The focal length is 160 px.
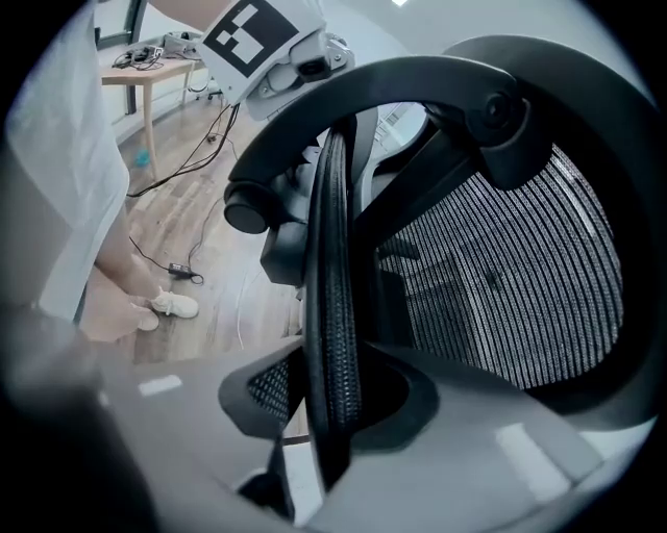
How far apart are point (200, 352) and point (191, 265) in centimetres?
47.6

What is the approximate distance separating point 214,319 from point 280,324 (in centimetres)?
38.3

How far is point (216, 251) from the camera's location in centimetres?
82.8

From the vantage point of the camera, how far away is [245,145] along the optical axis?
1.276 meters

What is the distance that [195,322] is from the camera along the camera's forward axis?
629mm

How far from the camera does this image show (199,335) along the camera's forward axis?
61.7cm

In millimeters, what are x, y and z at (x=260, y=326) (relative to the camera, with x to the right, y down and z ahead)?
(-436, 369, 823)

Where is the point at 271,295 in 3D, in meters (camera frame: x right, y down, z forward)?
(-0.401, 0.204, 0.936)

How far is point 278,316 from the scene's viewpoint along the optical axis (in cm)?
90.8

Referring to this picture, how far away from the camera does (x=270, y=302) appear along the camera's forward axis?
91.3 cm

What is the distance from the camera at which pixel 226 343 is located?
2.243ft

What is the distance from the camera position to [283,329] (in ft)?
2.938

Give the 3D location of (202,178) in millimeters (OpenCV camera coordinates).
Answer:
(-1027, -654, 915)

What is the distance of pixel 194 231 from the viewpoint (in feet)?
2.561
